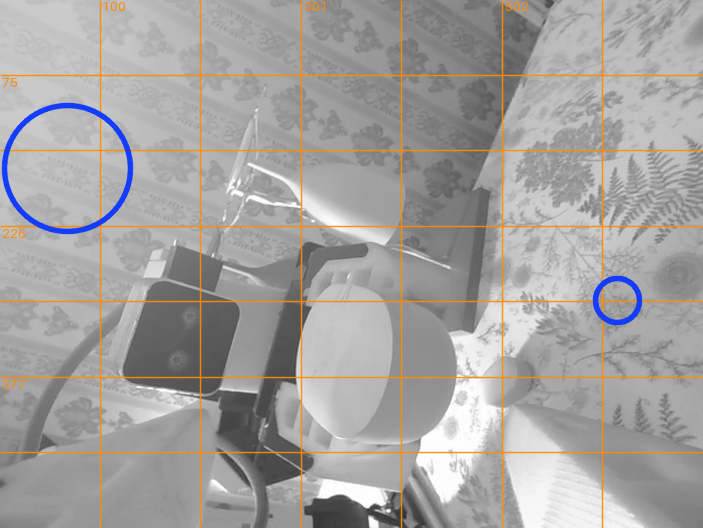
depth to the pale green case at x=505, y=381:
17.3 inches
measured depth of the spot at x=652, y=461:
2.7 inches
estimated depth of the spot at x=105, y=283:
24.9 inches
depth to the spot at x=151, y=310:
6.4 inches
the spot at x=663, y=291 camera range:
13.5 inches
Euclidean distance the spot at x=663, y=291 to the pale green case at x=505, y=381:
6.6 inches
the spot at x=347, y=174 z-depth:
17.1 inches
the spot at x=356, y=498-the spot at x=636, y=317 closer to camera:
the spot at x=636, y=317
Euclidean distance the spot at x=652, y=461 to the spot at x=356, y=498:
27.5 inches
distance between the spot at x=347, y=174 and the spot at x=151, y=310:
11.9 inches
